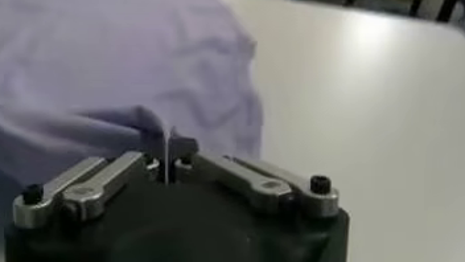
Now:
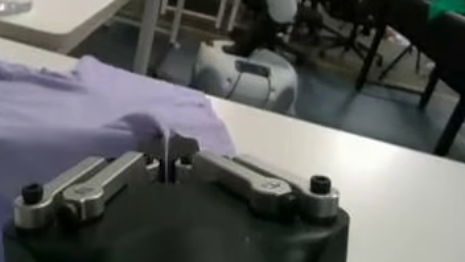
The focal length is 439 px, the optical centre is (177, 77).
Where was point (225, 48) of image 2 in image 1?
out of view
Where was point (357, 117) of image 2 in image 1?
hidden
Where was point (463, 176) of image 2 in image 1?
[427, 31]
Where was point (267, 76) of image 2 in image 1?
out of view
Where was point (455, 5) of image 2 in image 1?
out of view
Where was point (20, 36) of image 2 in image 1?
out of view
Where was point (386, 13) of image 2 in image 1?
out of view
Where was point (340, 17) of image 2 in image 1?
out of view
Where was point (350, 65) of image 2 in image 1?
out of view
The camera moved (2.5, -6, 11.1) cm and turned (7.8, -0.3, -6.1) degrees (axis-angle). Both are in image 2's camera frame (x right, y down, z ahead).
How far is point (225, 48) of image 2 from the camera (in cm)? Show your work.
Same point in image 1: out of view, so can't triangulate
Estimated depth ≈ 245.8 cm
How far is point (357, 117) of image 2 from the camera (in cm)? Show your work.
Same point in image 1: hidden, so can't triangulate
Estimated depth ≈ 269.0 cm
